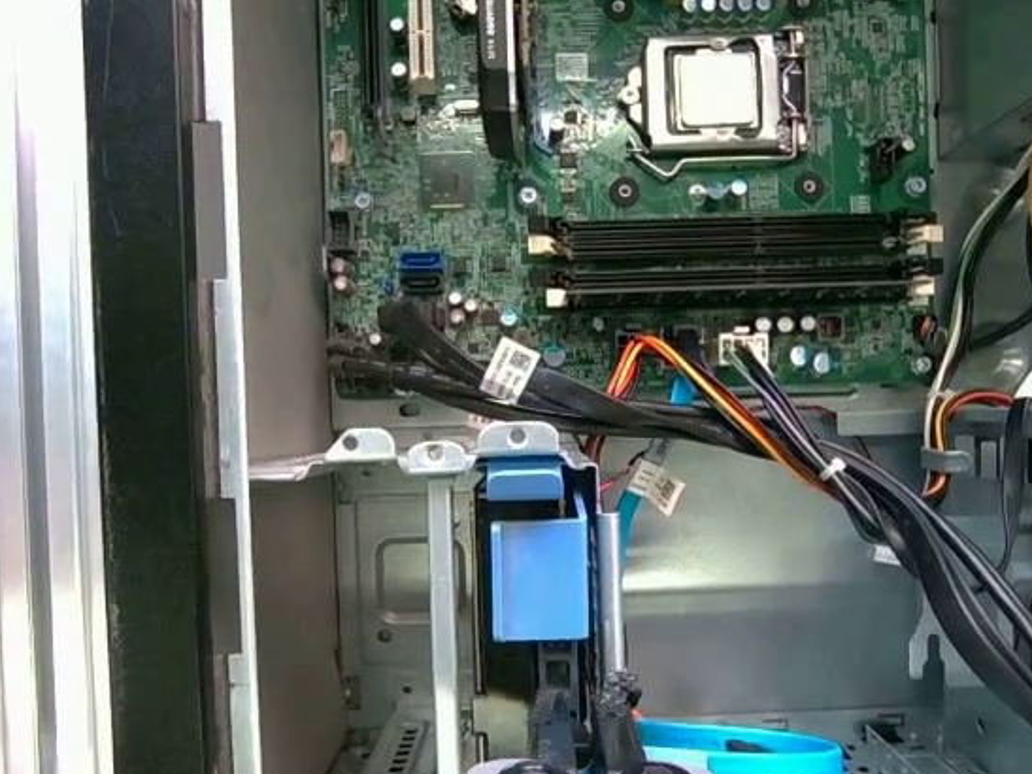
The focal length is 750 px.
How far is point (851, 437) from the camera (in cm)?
31.4
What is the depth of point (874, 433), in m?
0.31
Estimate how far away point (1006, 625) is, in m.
0.22
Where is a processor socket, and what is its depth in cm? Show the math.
Pixel: (721, 100)
Opposite edges: (626, 110), (806, 97)
Apparent size = √((806 − 626)² + (110 − 97)²) = 180 px
Real size ≈ 7.4 cm
Depth = focal length × real size / apparent size = 750 × 7.4 / 180 = 30.8 cm
